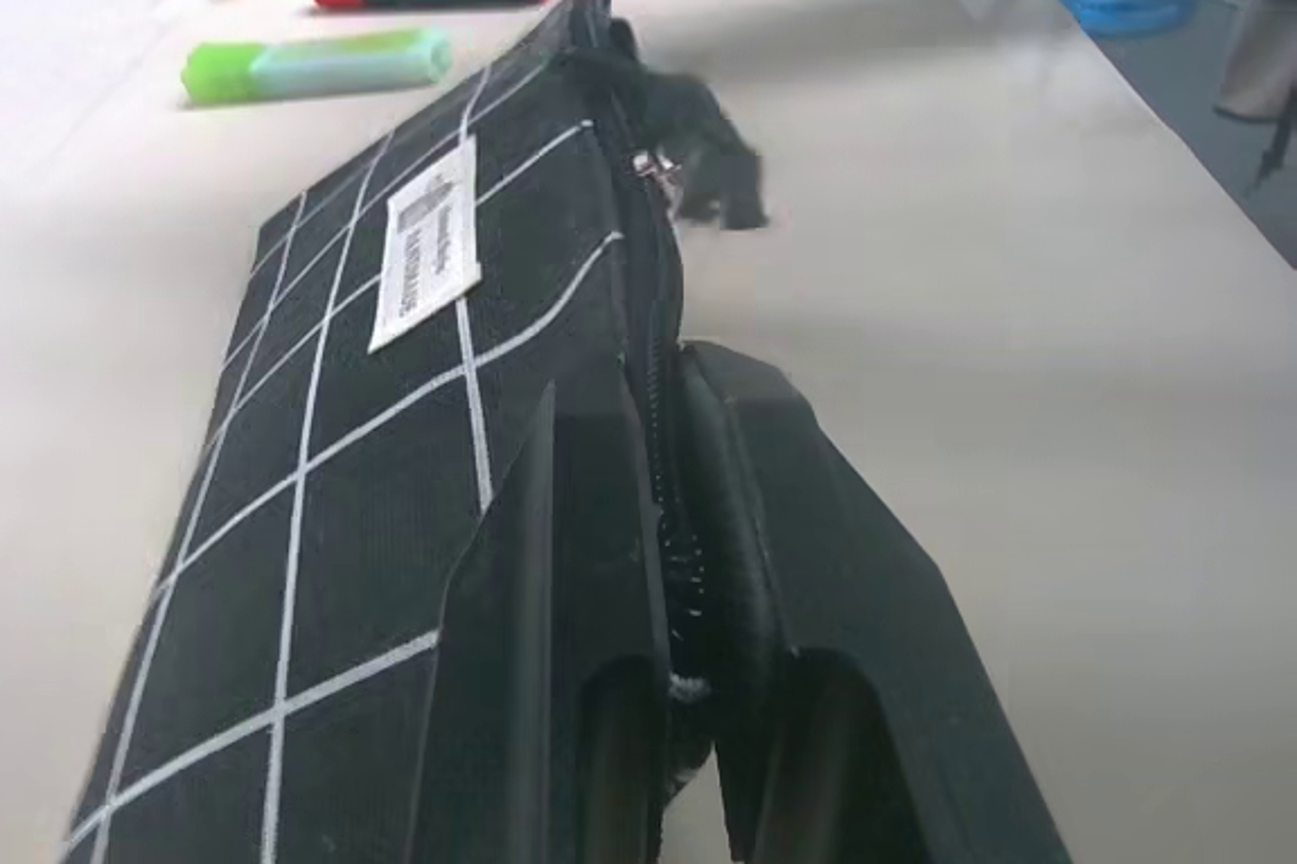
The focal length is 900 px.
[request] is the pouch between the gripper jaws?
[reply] Yes, it is
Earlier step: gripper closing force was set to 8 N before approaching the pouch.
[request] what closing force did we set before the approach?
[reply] The closing force was set to 8 N.
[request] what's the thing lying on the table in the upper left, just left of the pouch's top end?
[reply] A green highlighter
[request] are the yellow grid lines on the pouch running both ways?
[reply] The grid lines do run both ways, but they're white, not yellow.
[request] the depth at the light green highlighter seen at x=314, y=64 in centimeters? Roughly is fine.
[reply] 39
